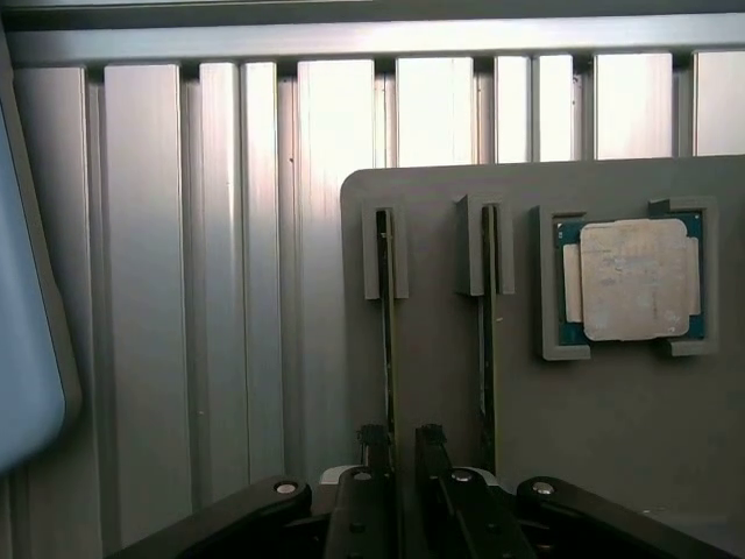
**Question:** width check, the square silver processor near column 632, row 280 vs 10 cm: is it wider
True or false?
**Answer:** false

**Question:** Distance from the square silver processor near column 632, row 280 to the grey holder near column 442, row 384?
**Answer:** roughly 7.9 cm

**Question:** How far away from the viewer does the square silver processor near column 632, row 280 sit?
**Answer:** roughly 16.3 cm

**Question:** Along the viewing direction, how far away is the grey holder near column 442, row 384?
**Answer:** roughly 18.0 cm

